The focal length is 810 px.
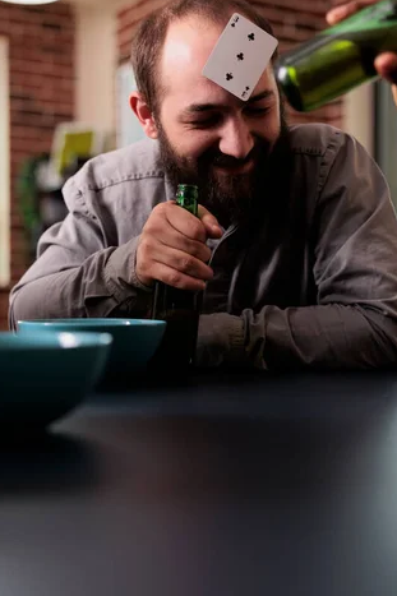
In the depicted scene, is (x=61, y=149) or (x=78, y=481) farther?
(x=61, y=149)

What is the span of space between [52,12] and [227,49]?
4.91 metres

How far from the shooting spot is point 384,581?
330 mm

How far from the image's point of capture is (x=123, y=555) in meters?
0.36

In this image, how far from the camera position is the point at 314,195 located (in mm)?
1520

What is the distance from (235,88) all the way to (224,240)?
330mm

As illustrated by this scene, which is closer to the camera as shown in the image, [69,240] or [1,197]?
[69,240]

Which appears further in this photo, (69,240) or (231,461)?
(69,240)

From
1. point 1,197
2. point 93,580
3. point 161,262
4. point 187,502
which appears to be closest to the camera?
point 93,580

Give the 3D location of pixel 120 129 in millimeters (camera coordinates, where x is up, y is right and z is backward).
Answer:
(1097, -507, -5275)

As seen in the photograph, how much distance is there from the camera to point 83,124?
5.77 meters

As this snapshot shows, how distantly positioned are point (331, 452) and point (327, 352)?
67 centimetres

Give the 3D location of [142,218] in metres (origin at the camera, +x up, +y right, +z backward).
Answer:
(0.16, -0.11, -1.64)

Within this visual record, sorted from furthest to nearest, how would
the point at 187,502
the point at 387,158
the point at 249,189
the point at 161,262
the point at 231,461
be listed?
the point at 387,158 → the point at 249,189 → the point at 161,262 → the point at 231,461 → the point at 187,502

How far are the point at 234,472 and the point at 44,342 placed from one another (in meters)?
0.24

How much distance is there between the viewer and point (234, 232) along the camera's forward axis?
151 cm

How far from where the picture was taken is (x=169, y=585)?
12.7 inches

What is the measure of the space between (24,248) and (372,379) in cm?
485

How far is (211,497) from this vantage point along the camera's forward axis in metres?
0.46

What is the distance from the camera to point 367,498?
1.51 ft

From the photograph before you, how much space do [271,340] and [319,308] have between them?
120 millimetres

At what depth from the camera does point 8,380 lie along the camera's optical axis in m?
0.56

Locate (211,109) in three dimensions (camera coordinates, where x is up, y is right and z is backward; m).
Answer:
(0.35, 0.02, -1.51)
